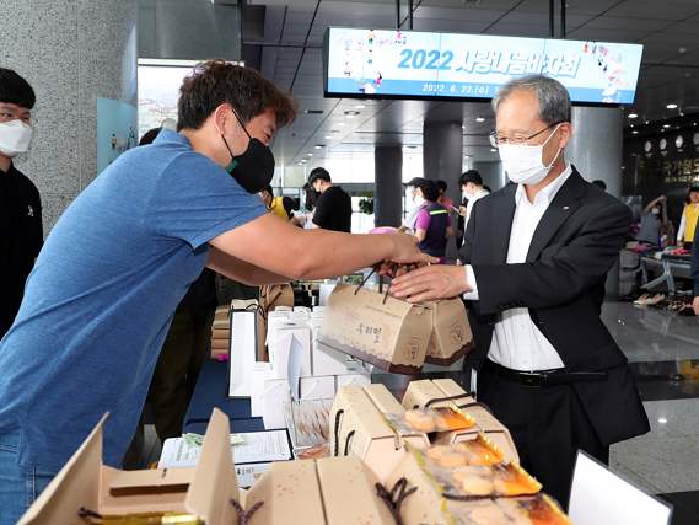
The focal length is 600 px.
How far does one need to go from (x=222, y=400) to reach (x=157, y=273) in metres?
1.16

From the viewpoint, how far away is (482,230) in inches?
80.9

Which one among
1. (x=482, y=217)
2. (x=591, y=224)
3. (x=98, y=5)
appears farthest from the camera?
(x=98, y=5)

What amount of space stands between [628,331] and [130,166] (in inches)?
278

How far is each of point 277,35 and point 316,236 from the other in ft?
23.2

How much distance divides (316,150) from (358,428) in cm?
2184

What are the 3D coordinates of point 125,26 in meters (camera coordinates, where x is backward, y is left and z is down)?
(-3.33, 1.26, -1.33)

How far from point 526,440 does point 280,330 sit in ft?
3.03

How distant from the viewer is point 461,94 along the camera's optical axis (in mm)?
5562

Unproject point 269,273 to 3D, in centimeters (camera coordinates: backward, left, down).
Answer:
(-190, 26, 4)

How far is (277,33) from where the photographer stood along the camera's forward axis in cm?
767

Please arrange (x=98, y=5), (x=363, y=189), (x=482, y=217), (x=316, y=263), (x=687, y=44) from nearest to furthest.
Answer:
(x=316, y=263)
(x=482, y=217)
(x=98, y=5)
(x=687, y=44)
(x=363, y=189)

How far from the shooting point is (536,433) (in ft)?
6.04

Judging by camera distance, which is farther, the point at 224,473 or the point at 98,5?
the point at 98,5

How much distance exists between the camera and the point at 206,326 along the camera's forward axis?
11.9ft

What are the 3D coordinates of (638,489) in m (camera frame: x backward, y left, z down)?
(-1.06, -0.51, 0.40)

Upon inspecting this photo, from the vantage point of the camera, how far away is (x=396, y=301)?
1.69 meters

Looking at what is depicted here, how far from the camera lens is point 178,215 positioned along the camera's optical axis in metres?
1.21

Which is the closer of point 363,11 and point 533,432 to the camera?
point 533,432

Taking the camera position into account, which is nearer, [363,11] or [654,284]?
[363,11]

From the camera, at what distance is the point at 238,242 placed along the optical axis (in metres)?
1.23

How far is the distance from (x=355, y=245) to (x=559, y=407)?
0.88m

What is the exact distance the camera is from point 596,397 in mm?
1798
